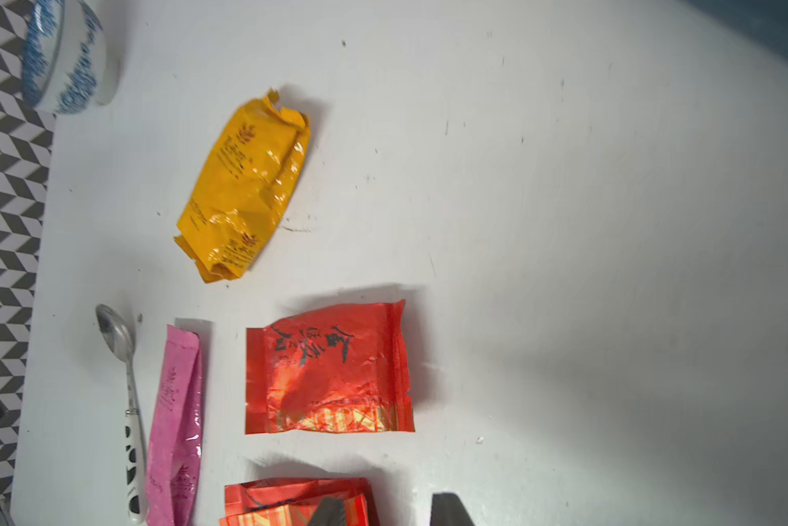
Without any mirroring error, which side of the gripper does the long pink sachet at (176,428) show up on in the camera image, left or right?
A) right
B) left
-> B
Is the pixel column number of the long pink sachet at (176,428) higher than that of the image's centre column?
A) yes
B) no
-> B
